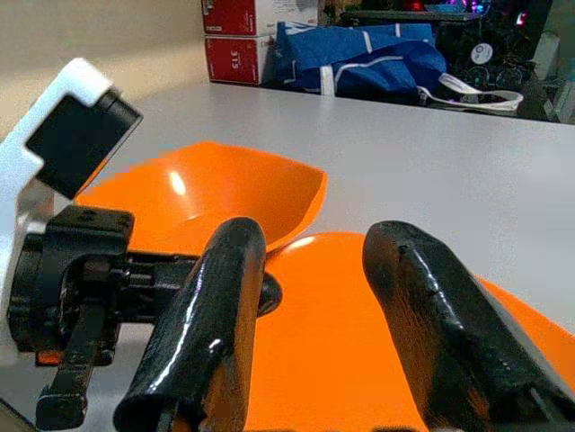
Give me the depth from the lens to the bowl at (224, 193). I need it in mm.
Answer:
Roughly 355 millimetres
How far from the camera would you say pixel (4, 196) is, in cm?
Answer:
Roughly 11.6 centimetres
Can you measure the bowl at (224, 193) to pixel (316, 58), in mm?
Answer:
Roughly 507 millimetres
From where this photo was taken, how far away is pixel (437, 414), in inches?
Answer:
Roughly 2.6 inches
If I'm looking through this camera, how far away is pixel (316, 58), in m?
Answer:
Roughly 0.747 metres
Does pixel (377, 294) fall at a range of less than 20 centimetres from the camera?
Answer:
Yes
